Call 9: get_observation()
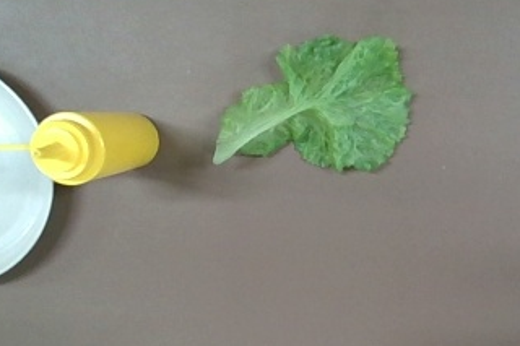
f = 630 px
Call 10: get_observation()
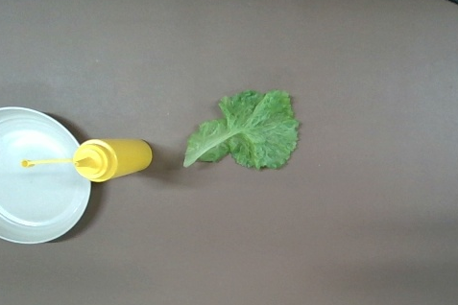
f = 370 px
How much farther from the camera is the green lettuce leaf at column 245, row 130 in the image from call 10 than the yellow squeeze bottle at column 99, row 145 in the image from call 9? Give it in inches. 4.2 inches
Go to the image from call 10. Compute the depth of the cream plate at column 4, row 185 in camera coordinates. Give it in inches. 21.7 inches
